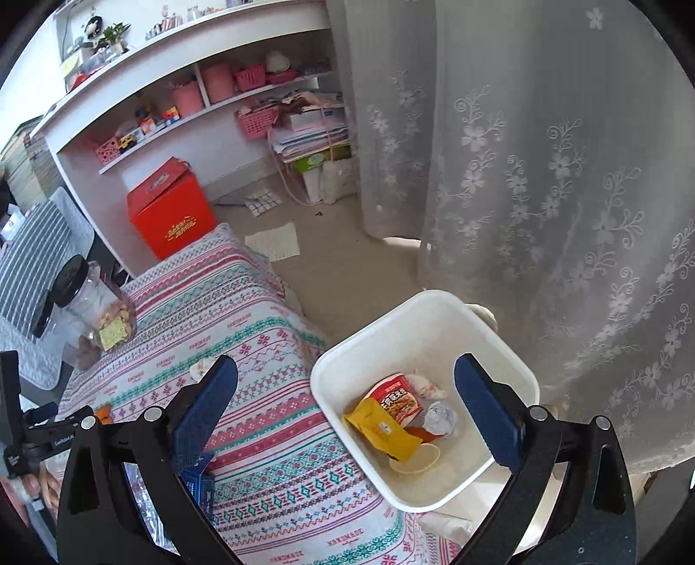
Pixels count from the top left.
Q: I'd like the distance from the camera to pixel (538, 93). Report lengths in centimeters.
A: ~21.8 cm.
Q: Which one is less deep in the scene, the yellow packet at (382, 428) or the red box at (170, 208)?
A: The yellow packet.
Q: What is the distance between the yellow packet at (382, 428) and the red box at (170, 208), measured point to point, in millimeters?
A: ~837 mm.
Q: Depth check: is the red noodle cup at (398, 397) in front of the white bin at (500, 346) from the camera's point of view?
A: No.
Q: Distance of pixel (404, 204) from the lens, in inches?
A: ~26.0 in.
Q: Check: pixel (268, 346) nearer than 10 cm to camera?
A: No.
